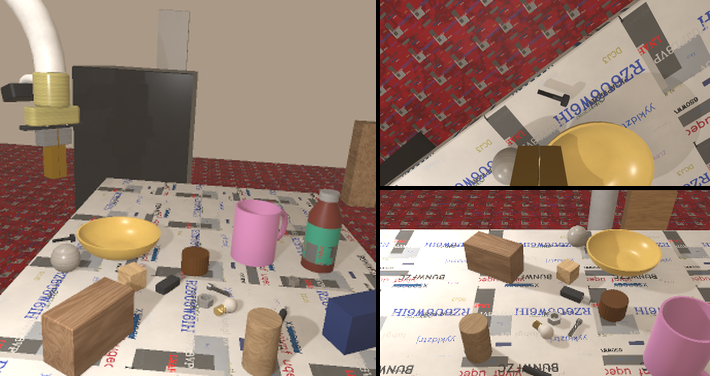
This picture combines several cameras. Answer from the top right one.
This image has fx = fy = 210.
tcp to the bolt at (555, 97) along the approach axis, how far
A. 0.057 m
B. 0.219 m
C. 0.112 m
C.
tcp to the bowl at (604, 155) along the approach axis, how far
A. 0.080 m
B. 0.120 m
B.
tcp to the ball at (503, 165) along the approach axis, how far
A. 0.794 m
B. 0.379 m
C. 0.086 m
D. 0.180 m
C.
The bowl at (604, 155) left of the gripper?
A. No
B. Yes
A.
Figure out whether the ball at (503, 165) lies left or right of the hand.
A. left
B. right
A.
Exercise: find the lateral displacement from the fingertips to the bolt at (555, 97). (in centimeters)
Right by 1.8 cm.
